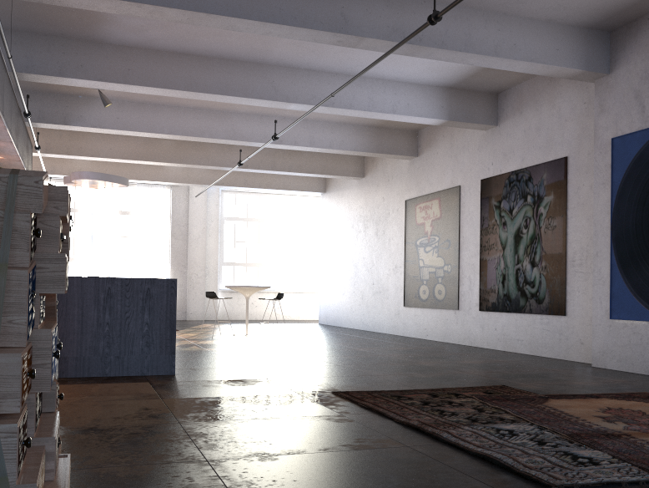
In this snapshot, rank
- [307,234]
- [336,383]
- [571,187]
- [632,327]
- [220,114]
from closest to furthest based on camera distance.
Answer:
[336,383] < [632,327] < [571,187] < [220,114] < [307,234]

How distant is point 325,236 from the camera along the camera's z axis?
19515mm

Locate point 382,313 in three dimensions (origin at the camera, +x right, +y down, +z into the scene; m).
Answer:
(1.23, 1.48, 15.59)

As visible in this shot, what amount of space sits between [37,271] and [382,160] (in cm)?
1348

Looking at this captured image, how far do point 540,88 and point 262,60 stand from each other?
390 centimetres

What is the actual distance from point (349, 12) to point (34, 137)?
698 cm

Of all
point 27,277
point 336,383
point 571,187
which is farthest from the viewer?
point 571,187

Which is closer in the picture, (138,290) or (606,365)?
(138,290)

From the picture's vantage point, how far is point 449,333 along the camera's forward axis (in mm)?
12675

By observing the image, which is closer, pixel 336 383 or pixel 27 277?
pixel 27 277

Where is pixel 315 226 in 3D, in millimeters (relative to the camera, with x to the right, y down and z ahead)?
(-259, -542, 22711)

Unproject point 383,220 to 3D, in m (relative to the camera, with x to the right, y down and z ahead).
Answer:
(1.26, -0.50, 15.75)

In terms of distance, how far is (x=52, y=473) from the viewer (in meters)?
2.65

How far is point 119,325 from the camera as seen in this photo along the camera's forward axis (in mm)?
7325

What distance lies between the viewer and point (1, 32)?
24.0 ft

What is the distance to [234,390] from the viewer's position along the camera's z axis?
629 centimetres

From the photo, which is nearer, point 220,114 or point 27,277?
point 27,277

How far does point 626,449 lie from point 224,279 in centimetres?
1852

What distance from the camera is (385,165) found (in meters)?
15.7

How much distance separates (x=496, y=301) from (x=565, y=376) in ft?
12.1

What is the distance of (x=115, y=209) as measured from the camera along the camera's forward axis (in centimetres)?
2068

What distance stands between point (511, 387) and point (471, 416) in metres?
1.76

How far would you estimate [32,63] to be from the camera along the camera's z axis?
944 cm
